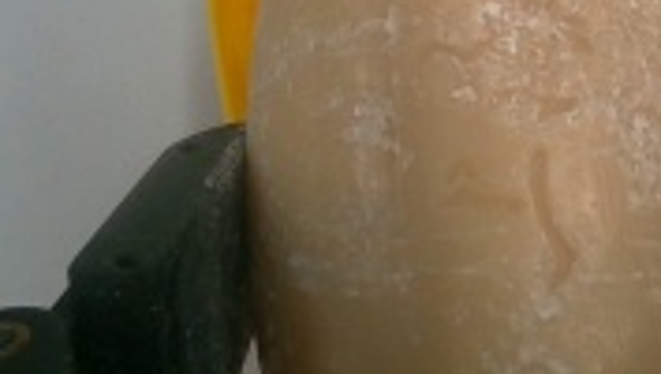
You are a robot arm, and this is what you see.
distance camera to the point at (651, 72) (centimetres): 7.2
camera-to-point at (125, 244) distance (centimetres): 7.2
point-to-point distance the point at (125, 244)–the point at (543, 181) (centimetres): 3.6
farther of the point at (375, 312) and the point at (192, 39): point at (192, 39)
